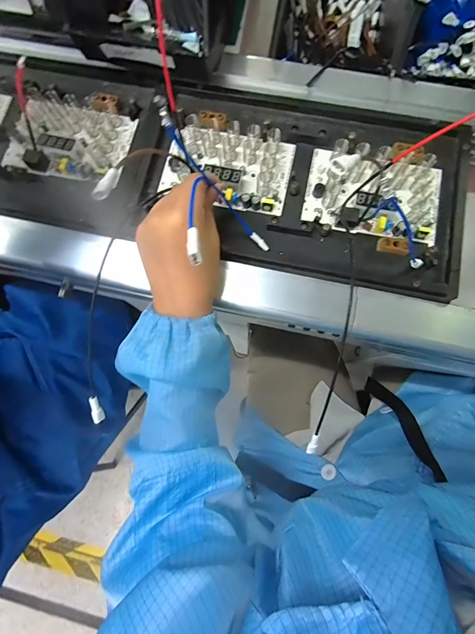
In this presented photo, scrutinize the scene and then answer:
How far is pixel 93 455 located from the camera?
0.493 m

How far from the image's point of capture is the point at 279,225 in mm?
310

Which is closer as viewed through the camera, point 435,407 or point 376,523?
point 376,523

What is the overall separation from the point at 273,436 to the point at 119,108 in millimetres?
481

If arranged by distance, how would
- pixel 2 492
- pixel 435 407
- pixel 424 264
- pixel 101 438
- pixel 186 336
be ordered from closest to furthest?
pixel 186 336
pixel 424 264
pixel 2 492
pixel 435 407
pixel 101 438

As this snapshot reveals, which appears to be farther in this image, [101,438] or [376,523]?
[101,438]

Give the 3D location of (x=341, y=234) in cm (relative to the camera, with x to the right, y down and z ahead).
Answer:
(10.7, -8.5, 31.8)

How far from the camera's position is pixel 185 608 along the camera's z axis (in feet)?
0.586

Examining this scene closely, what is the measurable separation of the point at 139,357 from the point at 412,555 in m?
0.221

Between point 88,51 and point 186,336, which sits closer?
point 186,336

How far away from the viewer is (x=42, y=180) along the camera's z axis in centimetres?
34.3

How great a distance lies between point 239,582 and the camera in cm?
19.2

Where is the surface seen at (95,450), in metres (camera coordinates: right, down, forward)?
(-0.229, 0.215, 0.494)

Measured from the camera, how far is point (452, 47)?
0.364m

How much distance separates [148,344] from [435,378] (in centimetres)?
45.6

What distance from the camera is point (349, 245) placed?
0.313m

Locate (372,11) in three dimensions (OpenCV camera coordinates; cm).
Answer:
(19.7, -44.6, 44.9)

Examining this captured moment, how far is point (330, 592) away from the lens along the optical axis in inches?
7.89

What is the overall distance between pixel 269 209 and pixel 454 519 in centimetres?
31.3

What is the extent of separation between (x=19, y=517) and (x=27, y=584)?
80.3 cm

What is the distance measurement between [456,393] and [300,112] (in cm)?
44.6

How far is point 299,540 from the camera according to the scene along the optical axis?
0.236m

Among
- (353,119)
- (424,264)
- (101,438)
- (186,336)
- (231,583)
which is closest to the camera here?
(231,583)
